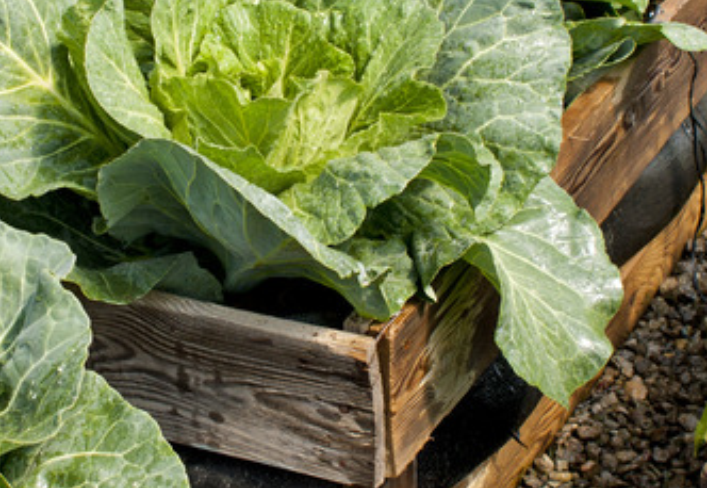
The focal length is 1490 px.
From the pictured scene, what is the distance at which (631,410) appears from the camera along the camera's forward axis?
2.97m

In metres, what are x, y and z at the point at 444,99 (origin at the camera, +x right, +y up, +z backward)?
(0.13, 0.21, -2.11)

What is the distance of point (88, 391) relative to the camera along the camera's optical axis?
175 centimetres

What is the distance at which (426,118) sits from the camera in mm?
2098

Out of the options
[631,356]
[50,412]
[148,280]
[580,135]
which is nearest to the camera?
[50,412]

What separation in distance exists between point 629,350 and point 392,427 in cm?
110

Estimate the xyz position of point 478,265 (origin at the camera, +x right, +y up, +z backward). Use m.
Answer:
(0.19, -0.03, -2.26)

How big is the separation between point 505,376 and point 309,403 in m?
0.57

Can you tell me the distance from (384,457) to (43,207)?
63 cm

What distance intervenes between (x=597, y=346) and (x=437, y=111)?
1.52ft

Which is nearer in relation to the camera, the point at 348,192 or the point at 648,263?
the point at 348,192

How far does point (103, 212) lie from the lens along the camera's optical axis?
2093mm

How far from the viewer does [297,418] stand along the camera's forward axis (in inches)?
84.3

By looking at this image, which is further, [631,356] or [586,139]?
[631,356]

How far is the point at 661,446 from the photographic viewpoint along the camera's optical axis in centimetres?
290

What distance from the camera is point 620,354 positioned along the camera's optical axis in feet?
10.2

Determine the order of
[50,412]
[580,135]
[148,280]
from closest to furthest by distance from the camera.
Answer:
[50,412], [148,280], [580,135]

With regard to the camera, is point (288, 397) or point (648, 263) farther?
point (648, 263)

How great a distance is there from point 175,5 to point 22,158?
31 cm

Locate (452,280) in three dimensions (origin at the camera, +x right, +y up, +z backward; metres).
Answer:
(0.15, -0.05, -2.27)

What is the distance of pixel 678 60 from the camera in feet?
9.77

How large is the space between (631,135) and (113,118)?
1.21 m

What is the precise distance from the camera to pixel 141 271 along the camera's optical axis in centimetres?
213
